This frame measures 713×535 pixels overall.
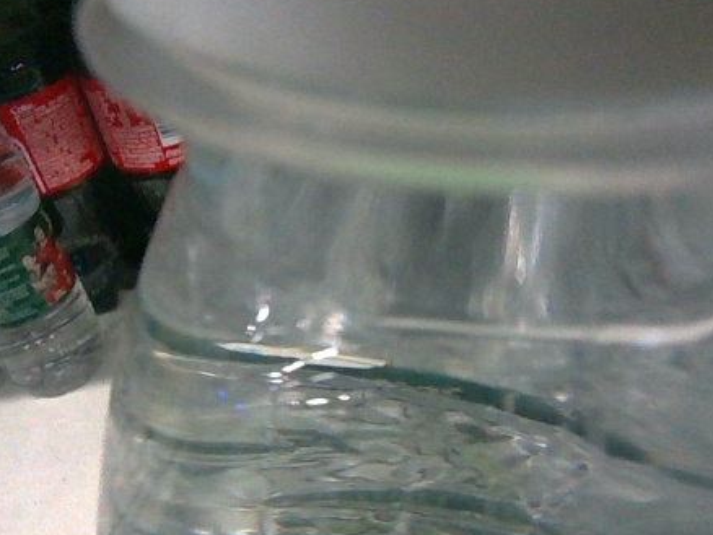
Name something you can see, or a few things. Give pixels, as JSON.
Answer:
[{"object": "clear ribbed water bottle", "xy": [469, 436]}]

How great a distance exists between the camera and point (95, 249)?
41.8cm

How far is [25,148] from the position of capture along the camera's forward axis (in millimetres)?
363

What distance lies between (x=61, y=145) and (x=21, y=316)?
0.10 metres

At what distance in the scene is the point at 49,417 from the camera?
377 mm

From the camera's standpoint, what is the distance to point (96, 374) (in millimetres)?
399

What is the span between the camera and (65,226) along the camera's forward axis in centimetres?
39.8

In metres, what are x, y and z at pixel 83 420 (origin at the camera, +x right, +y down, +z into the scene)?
(-0.162, 0.091, 0.372)

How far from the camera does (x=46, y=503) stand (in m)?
0.33

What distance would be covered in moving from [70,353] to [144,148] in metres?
0.13

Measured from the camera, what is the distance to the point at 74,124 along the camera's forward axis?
0.38 meters

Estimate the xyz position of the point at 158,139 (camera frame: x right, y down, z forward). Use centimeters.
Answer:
(-11.5, -7.4, 37.4)

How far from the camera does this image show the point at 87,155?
0.39m
